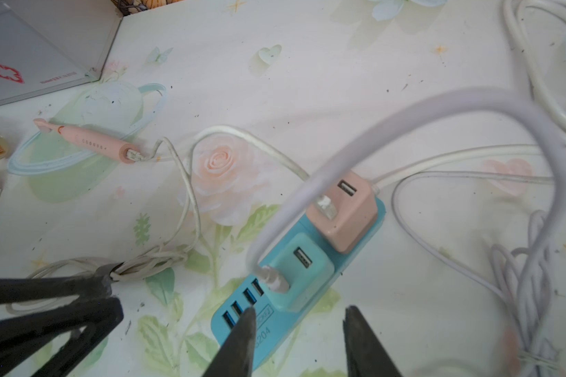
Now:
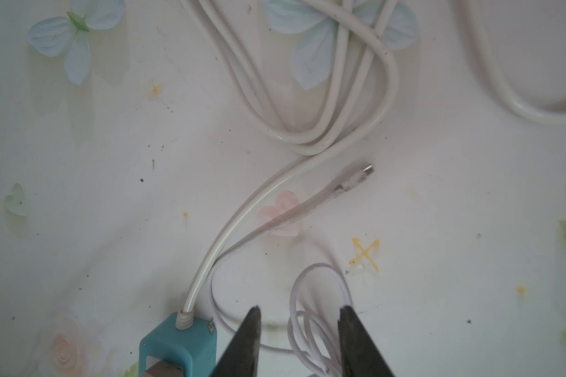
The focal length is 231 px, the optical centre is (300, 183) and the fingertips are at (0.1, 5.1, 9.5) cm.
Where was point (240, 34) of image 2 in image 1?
[534, 53]
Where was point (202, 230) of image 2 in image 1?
[419, 146]
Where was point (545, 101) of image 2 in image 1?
out of view
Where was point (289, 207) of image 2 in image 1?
[520, 173]
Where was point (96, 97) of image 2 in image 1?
[385, 32]
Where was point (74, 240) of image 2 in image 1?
[294, 96]
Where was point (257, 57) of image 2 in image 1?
[543, 71]
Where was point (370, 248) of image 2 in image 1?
out of view
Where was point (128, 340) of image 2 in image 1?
[286, 184]
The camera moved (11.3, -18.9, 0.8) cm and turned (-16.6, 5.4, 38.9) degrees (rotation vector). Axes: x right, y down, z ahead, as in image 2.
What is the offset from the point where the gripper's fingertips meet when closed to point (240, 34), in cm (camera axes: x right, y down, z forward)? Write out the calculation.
Same point in image 1: (534, 53)
Lens distortion: small
Corrected for the turn = (534, 53) rotated by (16.6, -5.4, -38.9) degrees = (378, -198)
Parallax in y = -198 - 34 = -232 px
Pixels from centre = -198 - 183 = -381 px
Depth = (focal length * move down - pixels from centre * move ahead) / parallax = (231 * (-18.9) - (-381) * 0.8) / (-232) = (-4365.9 - (-304.8)) / (-232) = -4061.1 / (-232) = 17.5 cm
Right of the camera ≈ -4.5 cm
Down from the camera ≈ -10.5 cm
Offset = (right, down, depth) - fingertips = (-4.5, -10.5, 17.5) - (0.1, 5.1, 9.5) = (-4.6, -15.6, 8.0) cm
Between the fingers? no
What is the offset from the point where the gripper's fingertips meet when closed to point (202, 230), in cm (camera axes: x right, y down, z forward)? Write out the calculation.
Same point in image 1: (419, 146)
Lens distortion: small
Corrected for the turn = (419, 146) rotated by (16.6, -5.4, -38.9) degrees = (331, 10)
Parallax in y = 10 - 230 = -220 px
Pixels from centre = 10 - 183 = -173 px
Depth = (focal length * move down - pixels from centre * move ahead) / parallax = (231 * (-18.9) - (-173) * 0.8) / (-220) = (-4365.9 - (-138.4)) / (-220) = -4227.5 / (-220) = 19.2 cm
Right of the camera ≈ -8.1 cm
Down from the camera ≈ 3.6 cm
Offset = (right, down, depth) - fingertips = (-8.1, 3.6, 19.2) - (0.1, 5.1, 9.5) = (-8.2, -1.5, 9.7) cm
Between the fingers? no
